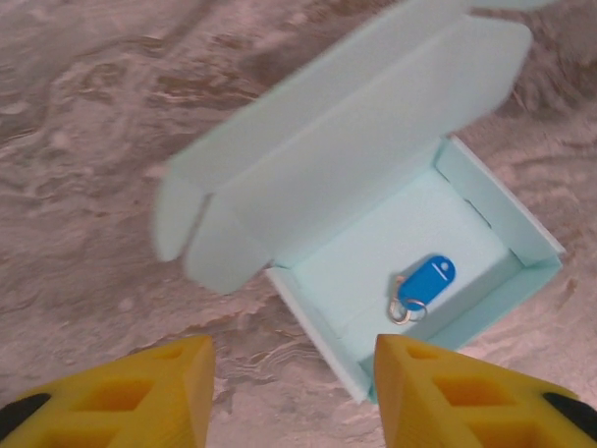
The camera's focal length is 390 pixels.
If the gripper swept sideways toward the blue key fob, which of its sides, left or right, would the gripper reach first, as seen from the camera?
left

Sweeping your eyes across from the right edge, would the blue key fob be seen after or before the midpoint?
before

